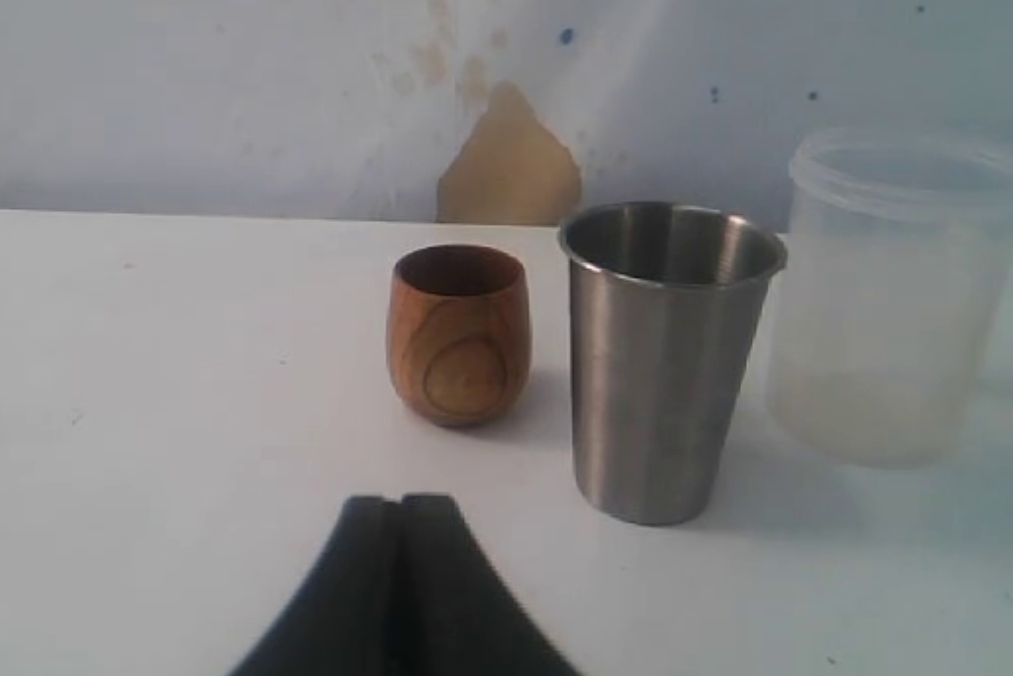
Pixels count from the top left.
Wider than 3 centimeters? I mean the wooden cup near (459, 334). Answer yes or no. yes
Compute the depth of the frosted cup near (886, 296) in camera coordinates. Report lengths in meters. 0.428
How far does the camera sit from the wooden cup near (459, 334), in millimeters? 459
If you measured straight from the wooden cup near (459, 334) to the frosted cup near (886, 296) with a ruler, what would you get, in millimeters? 189
